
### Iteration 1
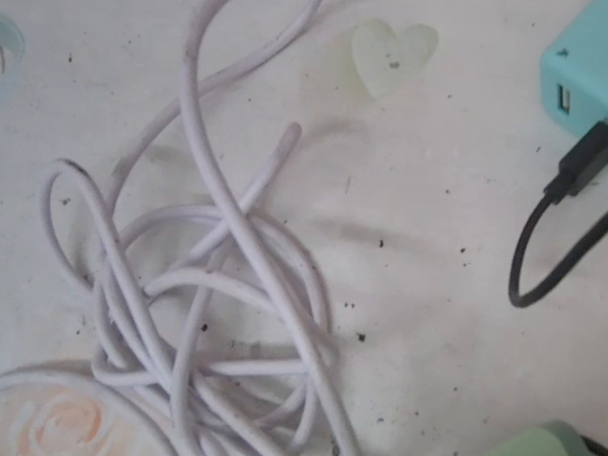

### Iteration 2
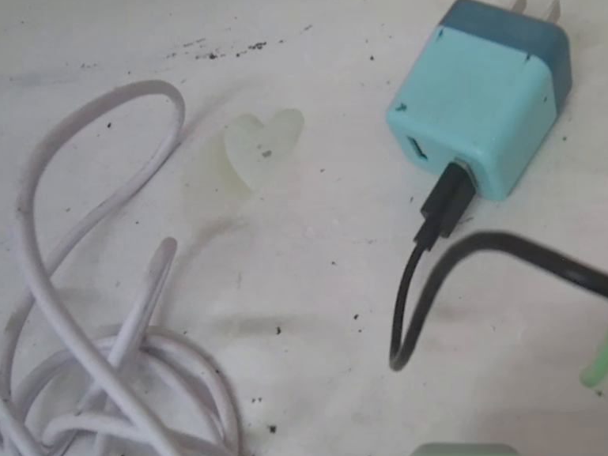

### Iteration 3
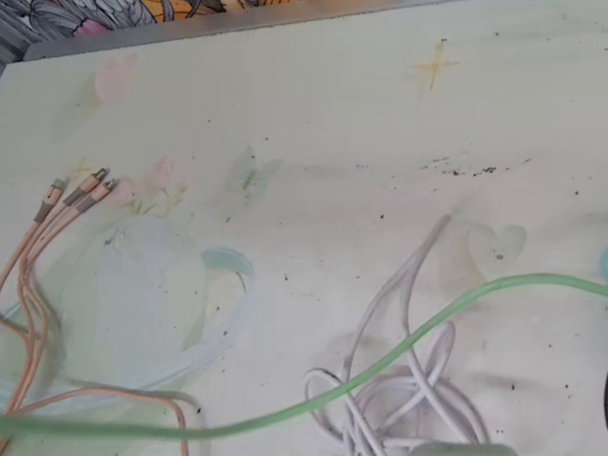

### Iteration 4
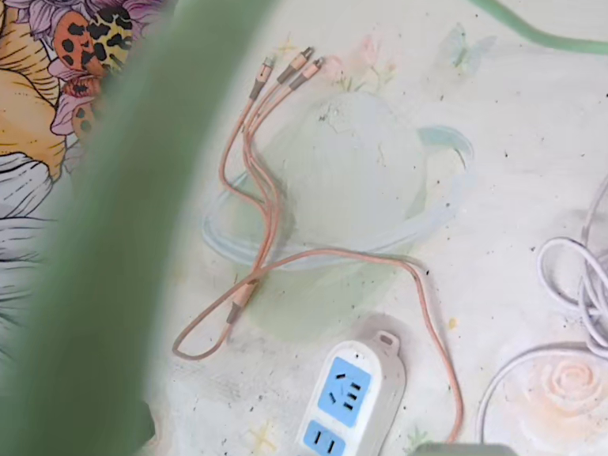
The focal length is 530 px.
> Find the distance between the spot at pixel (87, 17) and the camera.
about 69.8cm
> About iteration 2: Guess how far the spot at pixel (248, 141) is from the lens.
about 22.1cm
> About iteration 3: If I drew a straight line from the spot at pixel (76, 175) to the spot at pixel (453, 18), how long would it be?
about 34.6cm
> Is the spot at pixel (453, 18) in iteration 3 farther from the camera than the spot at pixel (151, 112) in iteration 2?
yes
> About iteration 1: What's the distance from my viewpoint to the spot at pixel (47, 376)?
about 18.9cm
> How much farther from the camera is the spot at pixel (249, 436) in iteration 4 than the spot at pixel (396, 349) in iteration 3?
14.5cm
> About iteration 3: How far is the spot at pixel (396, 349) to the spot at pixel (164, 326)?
about 17.8cm
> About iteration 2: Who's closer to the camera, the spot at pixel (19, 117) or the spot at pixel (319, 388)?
the spot at pixel (319, 388)
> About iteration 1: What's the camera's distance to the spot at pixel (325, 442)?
about 14.9cm
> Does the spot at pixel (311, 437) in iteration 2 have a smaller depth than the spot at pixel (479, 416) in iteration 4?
yes
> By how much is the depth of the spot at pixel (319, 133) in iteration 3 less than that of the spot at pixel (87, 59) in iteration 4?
31.1cm
